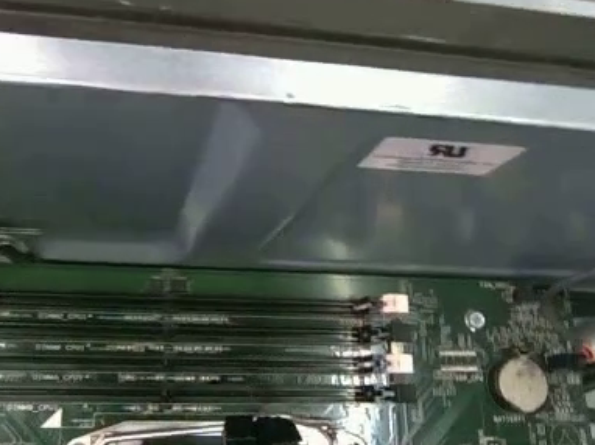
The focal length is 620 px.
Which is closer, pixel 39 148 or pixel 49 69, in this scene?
pixel 49 69

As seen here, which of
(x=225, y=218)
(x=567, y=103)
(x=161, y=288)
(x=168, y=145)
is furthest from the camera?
(x=161, y=288)

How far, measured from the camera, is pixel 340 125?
115 millimetres

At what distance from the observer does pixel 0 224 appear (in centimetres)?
18.0

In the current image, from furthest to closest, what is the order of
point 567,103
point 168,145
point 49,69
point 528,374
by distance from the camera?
point 528,374
point 168,145
point 567,103
point 49,69

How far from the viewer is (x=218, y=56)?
80 millimetres

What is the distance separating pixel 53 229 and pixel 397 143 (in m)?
0.116

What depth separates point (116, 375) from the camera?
0.204 m

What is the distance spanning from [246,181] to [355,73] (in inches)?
2.41

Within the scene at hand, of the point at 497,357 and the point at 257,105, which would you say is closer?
the point at 257,105

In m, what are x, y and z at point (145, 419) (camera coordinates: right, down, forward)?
(-0.051, 0.066, 0.204)

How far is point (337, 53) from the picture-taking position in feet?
0.281

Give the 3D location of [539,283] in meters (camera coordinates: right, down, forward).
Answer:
(0.092, 0.023, 0.250)

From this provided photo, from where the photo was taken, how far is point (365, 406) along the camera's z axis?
0.745ft

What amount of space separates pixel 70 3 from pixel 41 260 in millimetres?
152

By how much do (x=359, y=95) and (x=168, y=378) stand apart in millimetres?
152

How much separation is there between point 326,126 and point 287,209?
0.053 metres

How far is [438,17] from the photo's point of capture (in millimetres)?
90

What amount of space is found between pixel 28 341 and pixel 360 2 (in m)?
0.164

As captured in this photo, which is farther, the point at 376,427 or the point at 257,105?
the point at 376,427

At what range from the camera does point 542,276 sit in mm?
249

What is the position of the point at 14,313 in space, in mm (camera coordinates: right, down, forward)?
(-95, 31, 198)

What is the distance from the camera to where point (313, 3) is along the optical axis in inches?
3.33
